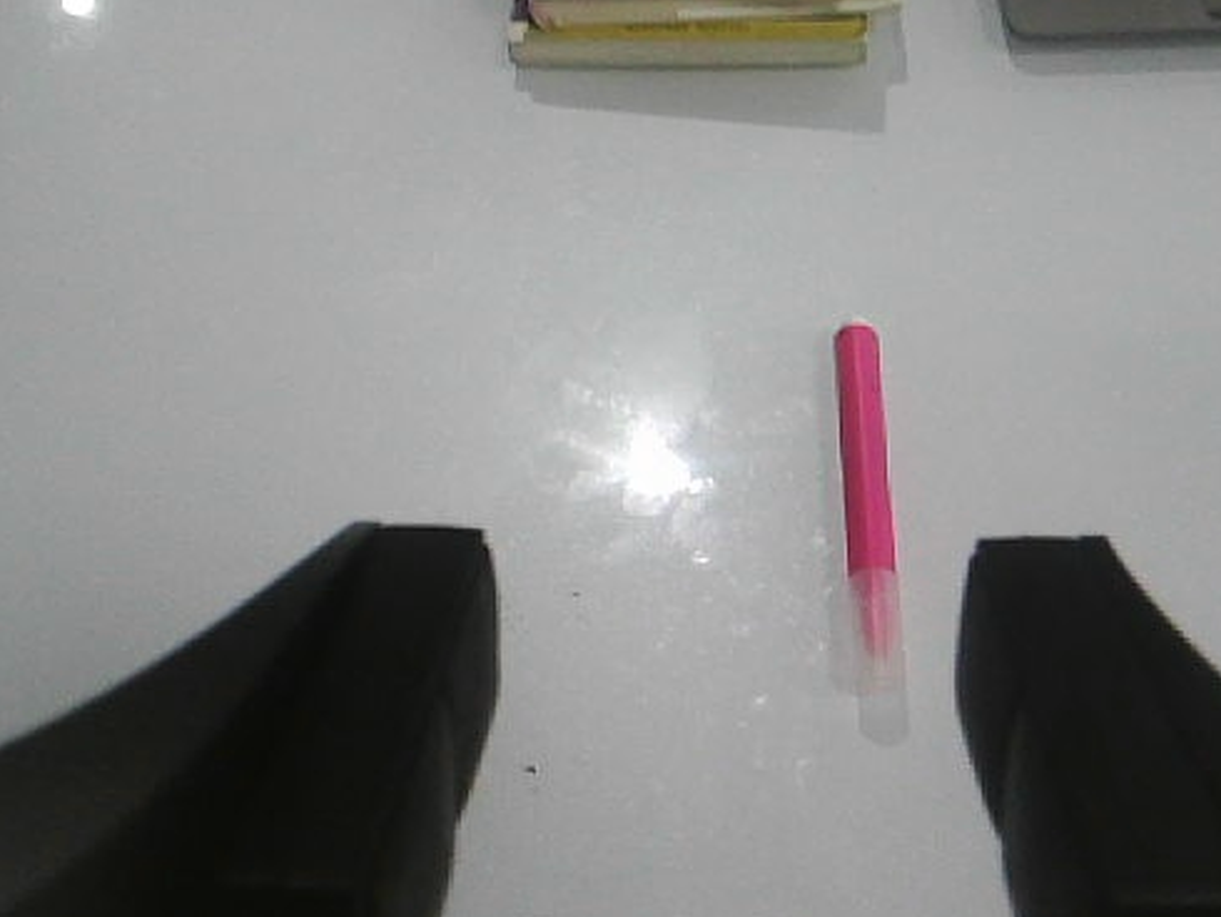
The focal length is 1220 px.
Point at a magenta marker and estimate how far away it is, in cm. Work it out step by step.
Location: (863, 427)
Endpoints: (856, 324), (880, 692)
Size in pixels = √((880 − 856)² + (692 − 324)²) = 369 px
Physical size ≈ 12.5 cm
Depth = focal length × physical size ÷ size in pixels = 1220 × 12.5 ÷ 369 = 41.3 cm
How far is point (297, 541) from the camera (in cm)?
40.3
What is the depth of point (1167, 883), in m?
0.073
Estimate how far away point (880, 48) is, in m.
0.535
